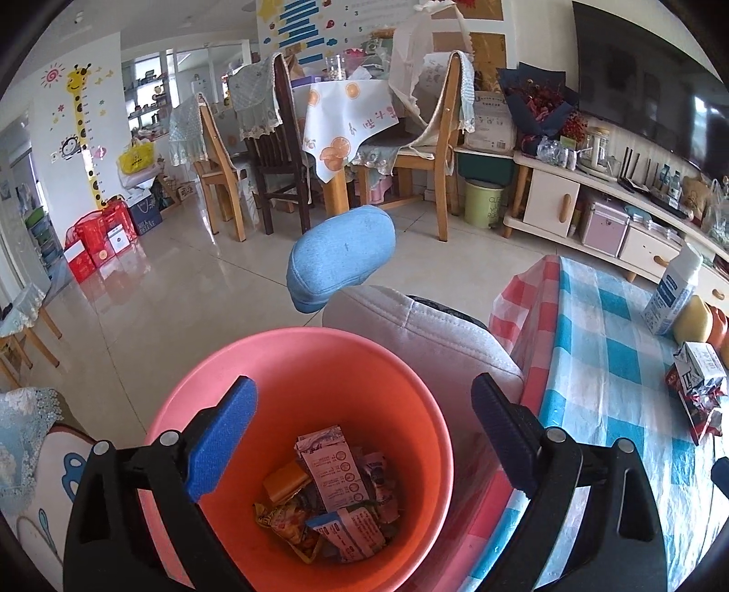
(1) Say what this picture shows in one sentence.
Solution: A gripper's two jaws reach over a round pink tub holding wrappers and small packages, in a bright room with a dining table and chairs.
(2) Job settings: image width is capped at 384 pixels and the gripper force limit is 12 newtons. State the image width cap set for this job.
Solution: The image width is capped at 384 pixels.
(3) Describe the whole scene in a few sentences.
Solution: In the foreground, two black gripper jaws are held over a round pink tub with crumpled packaging inside, beside a table covered with a checked cloth. Behind it, a tiled floor leads to a dining table with draped wooden chairs, and red bags sit near a wall with a giraffe decoration. On the right, a large dark television hangs above a low cabinet crowded with household items.
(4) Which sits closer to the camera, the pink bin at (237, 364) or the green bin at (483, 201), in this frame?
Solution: pink bin
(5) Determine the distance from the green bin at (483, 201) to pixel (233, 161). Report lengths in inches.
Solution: 54
